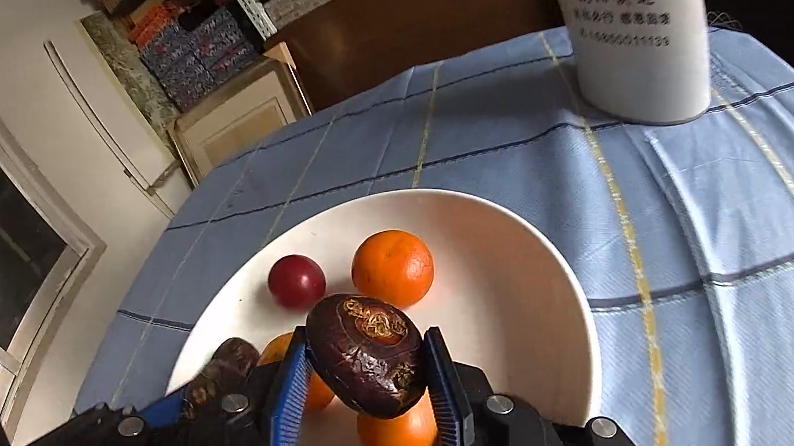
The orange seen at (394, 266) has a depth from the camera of 18.8 centimetres.
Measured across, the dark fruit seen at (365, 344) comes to 4.6 centimetres.
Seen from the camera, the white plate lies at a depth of 17.4 centimetres.
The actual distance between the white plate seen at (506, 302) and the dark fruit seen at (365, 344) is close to 9.9 centimetres.
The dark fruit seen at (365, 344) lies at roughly 10.7 centimetres from the camera.
